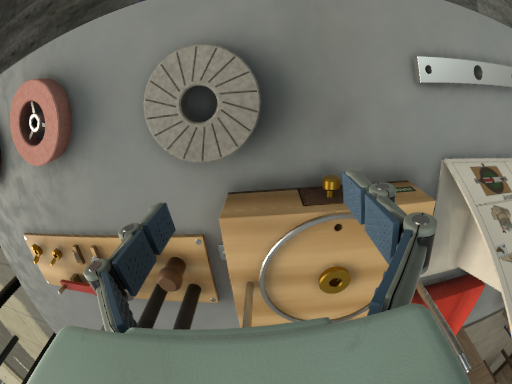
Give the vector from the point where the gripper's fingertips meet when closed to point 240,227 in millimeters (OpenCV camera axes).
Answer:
(-12, 22, 52)

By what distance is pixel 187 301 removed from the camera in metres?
0.29

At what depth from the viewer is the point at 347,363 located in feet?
0.11

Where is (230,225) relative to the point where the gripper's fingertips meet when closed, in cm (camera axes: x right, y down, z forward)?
(-2.1, 2.0, 5.2)

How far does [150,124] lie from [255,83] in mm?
110

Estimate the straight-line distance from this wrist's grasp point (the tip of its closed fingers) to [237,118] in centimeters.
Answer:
9.5

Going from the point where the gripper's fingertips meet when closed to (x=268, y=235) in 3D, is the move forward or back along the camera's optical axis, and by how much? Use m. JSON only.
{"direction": "forward", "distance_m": 0.055}

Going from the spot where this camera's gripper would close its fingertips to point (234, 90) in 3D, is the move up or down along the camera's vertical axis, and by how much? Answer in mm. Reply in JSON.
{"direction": "up", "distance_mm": 102}

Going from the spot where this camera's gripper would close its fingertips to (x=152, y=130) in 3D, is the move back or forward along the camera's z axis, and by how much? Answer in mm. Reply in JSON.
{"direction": "forward", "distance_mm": 58}

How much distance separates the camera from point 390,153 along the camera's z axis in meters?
0.25

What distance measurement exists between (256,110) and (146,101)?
10.9 cm

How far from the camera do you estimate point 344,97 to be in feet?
0.77

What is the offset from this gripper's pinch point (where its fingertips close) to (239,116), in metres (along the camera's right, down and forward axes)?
(-0.014, -0.079, 0.052)

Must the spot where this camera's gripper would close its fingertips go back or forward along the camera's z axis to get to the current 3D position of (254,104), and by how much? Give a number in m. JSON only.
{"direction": "forward", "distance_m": 0.048}

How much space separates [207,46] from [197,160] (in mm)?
110

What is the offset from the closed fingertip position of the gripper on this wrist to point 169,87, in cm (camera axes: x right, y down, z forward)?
(-8.0, -10.9, 4.2)

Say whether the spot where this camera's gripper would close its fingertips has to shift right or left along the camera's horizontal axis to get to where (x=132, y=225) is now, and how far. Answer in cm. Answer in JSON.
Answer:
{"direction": "left", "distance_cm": 7.7}

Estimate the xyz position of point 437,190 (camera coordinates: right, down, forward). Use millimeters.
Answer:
(238, -2, 267)

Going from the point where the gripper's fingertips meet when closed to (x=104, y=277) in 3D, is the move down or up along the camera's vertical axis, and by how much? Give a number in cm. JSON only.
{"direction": "down", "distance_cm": 3.1}

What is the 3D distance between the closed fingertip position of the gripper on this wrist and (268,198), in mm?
83
